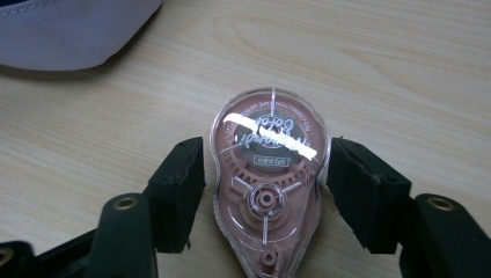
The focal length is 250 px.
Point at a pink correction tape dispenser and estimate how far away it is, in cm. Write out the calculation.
Location: (270, 138)
Endpoints: (219, 182), (316, 182)
Size in pixels = 316 - 219 = 97 px
Actual size ≈ 3.9 cm
Distance from the camera = focal length × actual size / size in pixels = 250 × 3.9 / 97 = 10.1 cm
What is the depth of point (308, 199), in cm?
9.9
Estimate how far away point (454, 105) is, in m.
0.134
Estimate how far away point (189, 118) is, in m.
0.129
